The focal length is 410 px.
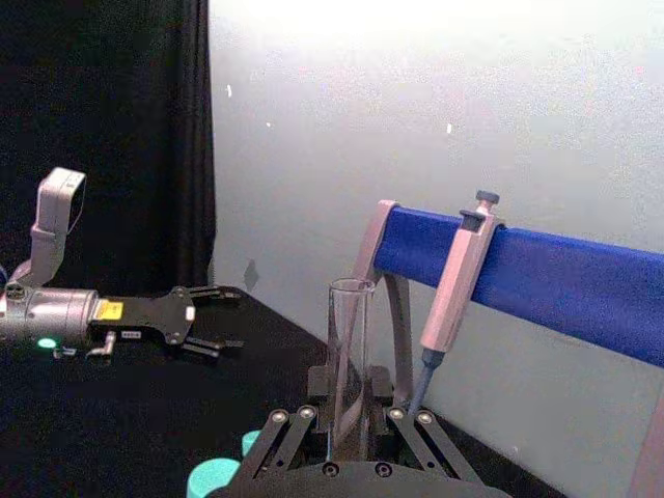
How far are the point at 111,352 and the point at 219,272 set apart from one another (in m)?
0.678

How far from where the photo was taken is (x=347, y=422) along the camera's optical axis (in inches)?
5.56

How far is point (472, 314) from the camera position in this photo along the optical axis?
1.602ft

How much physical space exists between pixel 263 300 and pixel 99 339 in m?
0.493

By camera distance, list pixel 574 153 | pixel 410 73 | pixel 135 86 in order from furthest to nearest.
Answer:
pixel 135 86, pixel 410 73, pixel 574 153

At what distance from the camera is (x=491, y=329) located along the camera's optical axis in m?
0.471

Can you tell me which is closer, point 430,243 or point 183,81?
point 430,243

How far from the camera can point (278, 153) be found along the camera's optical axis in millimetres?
798

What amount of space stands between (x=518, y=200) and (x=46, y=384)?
0.617 m

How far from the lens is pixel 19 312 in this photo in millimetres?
372

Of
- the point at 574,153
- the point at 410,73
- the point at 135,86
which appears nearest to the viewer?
the point at 574,153

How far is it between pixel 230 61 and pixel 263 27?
0.483ft

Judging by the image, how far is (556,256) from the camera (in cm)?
30.1

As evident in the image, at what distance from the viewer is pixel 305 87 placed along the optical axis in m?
0.716

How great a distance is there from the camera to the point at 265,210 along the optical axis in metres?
0.854

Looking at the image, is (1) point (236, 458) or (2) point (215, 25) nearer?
(1) point (236, 458)

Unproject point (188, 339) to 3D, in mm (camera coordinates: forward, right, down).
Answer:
(414, -143, 92)

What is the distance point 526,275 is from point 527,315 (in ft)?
0.102

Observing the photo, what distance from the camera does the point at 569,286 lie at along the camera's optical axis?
0.290 meters

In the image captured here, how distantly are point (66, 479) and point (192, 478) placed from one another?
0.239 meters

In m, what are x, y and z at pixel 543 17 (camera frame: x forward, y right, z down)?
(0.400, 0.211, -0.230)

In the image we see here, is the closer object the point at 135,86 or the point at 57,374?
the point at 57,374

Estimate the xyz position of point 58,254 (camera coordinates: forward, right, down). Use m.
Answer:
(0.359, -0.240, 0.005)
